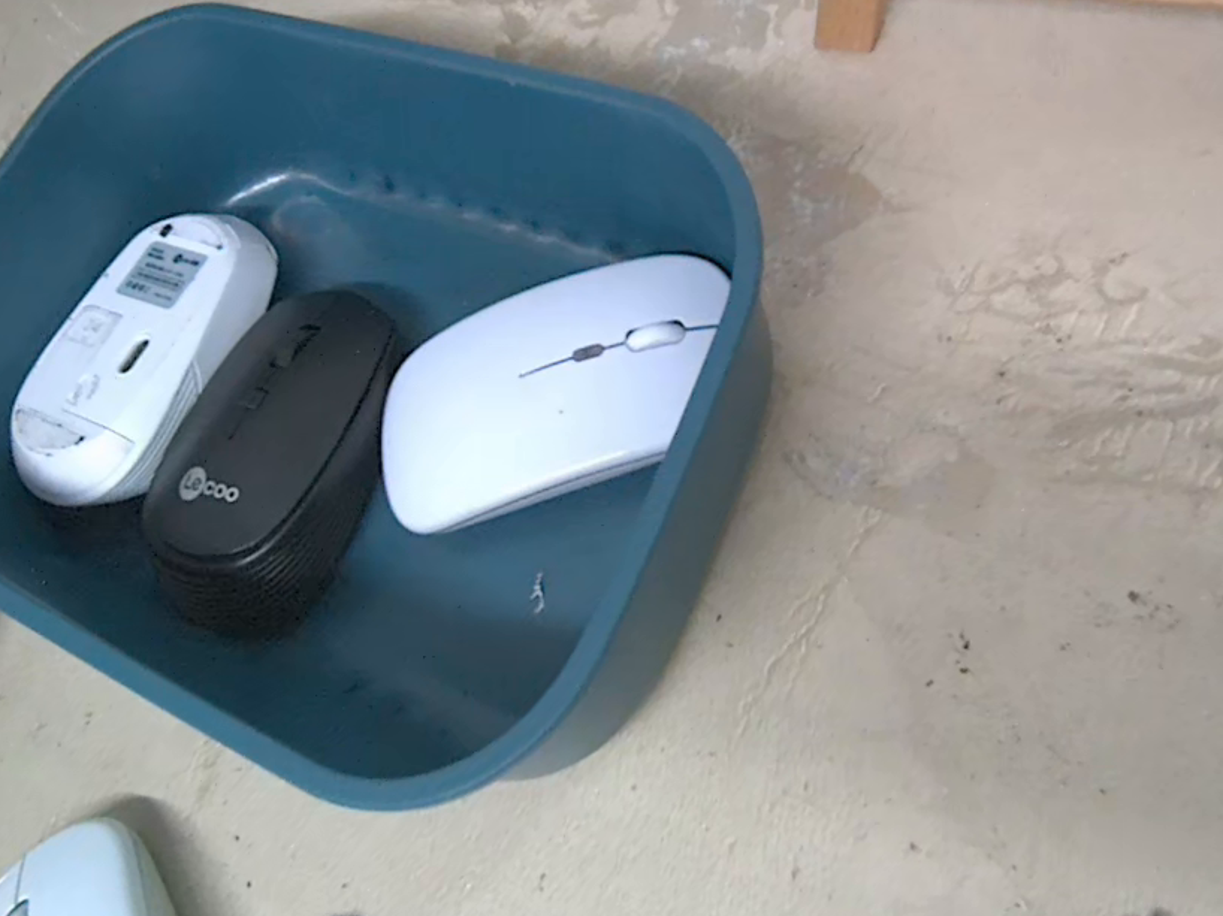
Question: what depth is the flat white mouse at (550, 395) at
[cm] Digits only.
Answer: 27.0

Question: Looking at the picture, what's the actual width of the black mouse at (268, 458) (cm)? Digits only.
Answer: 5.9

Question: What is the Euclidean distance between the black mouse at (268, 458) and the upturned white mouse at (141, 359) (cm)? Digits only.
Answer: 6.0

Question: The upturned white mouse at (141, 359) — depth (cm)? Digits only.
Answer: 30.5

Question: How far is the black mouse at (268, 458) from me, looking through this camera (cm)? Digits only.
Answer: 28.3

